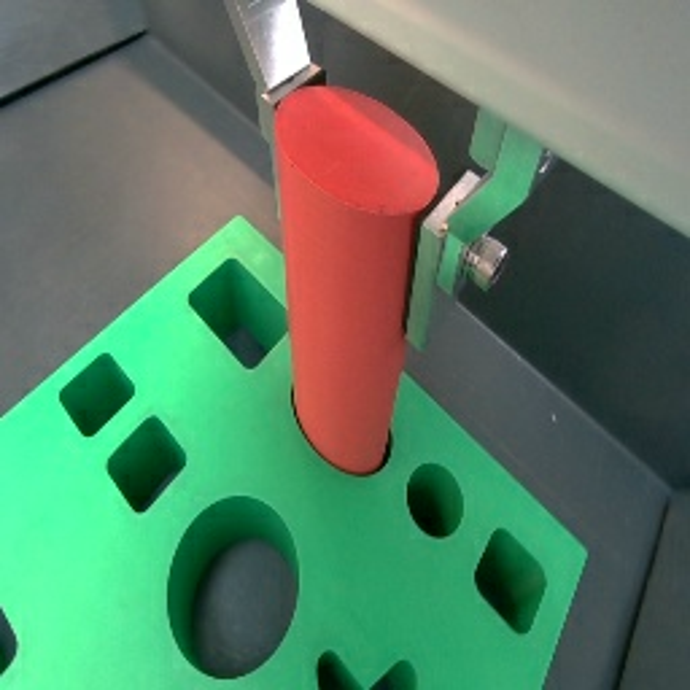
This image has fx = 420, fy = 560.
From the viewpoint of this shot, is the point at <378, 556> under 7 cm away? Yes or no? No
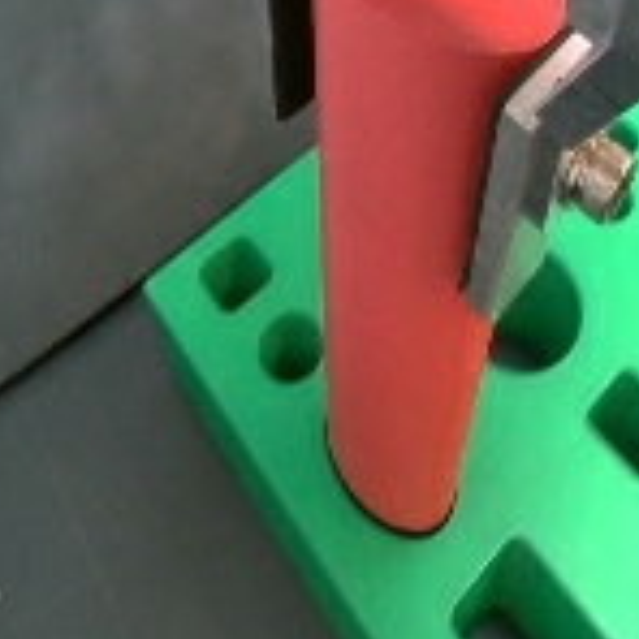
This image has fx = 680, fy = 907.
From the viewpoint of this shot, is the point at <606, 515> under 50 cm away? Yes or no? Yes
